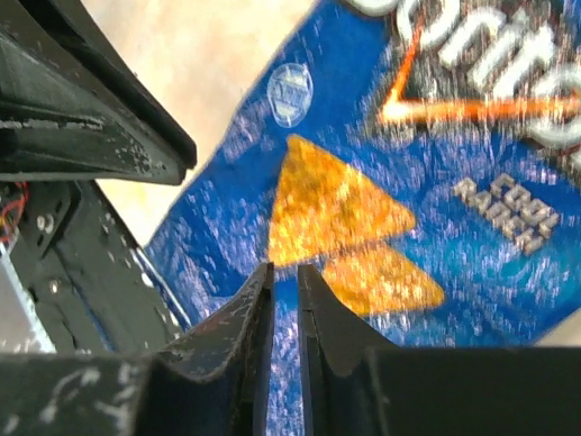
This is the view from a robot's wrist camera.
Which is farther from the spot the photo was taken from, pixel (x=109, y=238) or pixel (x=88, y=87)? I think pixel (x=109, y=238).
Which is farther from the spot the photo was taken from, pixel (x=241, y=0) or pixel (x=5, y=387)? I think pixel (x=241, y=0).
Which is farther from the spot the photo was taken from, pixel (x=278, y=27) or pixel (x=291, y=434)? I think pixel (x=278, y=27).
